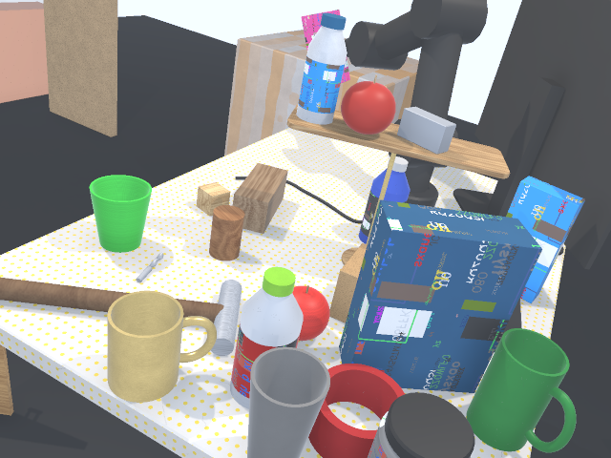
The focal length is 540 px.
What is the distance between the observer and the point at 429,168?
3.256 ft

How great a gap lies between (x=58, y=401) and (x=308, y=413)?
140.1 centimetres

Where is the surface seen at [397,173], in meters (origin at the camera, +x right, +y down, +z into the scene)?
(0.143, -0.087, 0.827)

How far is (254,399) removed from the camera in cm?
44.8

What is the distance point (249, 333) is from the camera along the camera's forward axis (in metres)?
0.51

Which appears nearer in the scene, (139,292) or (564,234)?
(139,292)

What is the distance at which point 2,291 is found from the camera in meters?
0.61

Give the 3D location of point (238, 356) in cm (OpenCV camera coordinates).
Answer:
(-6.7, 12.7, 53.7)

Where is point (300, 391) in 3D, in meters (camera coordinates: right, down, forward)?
(-0.005, 0.151, 0.499)

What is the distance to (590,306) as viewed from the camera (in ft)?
8.37

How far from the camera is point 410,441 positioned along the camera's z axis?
1.355 ft

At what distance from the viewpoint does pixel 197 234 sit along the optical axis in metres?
0.82

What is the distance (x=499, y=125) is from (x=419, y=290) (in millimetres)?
716

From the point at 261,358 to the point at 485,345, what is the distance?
0.876 ft

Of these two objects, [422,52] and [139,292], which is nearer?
[139,292]

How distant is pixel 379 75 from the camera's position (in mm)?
1862

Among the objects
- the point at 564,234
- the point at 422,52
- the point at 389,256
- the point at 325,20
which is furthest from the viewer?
the point at 422,52

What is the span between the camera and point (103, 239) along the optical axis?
0.74m

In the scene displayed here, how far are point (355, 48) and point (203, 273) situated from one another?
0.63 metres

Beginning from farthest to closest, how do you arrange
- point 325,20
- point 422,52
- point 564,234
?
point 422,52, point 564,234, point 325,20

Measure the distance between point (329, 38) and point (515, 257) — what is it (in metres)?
0.34

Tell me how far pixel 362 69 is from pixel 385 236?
1499 millimetres
